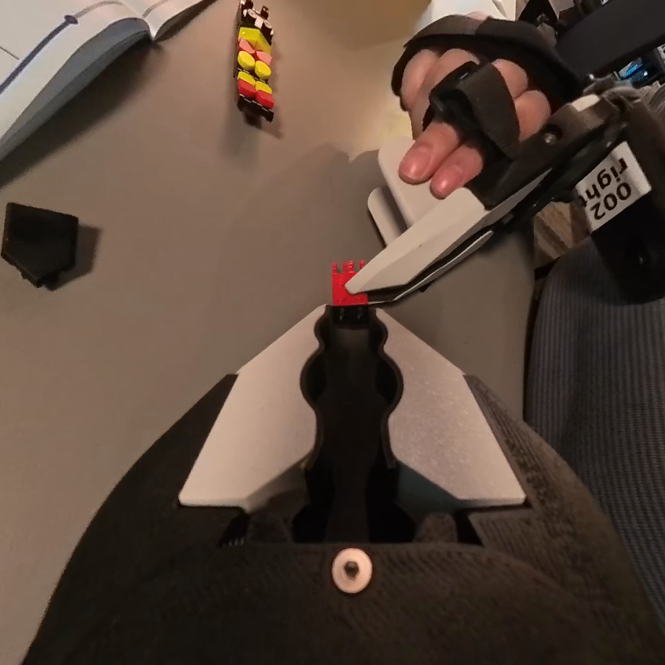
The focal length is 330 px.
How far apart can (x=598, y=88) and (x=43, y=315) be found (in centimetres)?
26.0

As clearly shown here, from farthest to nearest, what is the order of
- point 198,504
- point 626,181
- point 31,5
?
point 626,181 > point 31,5 > point 198,504

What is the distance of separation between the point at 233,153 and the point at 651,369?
0.780ft

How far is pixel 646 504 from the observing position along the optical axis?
14.1 cm

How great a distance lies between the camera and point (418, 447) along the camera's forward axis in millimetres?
72

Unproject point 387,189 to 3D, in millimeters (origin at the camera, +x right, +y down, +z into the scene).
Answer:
(32, -79, 186)

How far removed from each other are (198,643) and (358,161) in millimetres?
221

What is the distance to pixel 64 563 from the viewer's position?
92 millimetres

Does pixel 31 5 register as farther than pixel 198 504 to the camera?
Yes

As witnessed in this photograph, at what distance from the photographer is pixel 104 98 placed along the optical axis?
0.138 metres

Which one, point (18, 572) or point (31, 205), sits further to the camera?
point (31, 205)

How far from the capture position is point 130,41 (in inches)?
5.59

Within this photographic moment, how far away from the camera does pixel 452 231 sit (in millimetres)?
137

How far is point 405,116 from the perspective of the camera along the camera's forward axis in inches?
9.84

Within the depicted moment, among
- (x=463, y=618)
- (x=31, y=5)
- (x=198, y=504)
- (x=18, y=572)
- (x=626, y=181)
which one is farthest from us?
(x=626, y=181)

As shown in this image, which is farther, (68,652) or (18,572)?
(18,572)

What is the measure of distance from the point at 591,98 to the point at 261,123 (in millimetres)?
155

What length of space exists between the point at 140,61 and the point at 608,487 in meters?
0.292

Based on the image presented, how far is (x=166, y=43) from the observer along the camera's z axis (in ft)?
0.524

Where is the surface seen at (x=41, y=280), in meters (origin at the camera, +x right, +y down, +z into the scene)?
(-0.084, -0.015, 0.105)

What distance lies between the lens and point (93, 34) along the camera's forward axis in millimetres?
121

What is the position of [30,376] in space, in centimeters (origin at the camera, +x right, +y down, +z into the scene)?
(-8.5, 1.3, 10.1)

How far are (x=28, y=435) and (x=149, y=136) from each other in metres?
0.116
